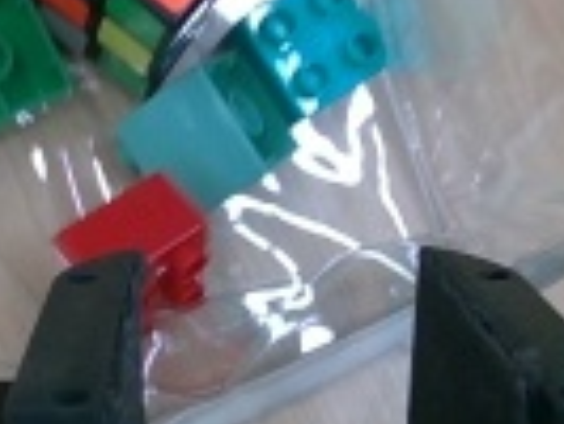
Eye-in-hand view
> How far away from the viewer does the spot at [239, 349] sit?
approximately 0.248 m
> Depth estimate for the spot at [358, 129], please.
approximately 0.269 m
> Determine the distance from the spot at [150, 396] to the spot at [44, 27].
approximately 0.097 m
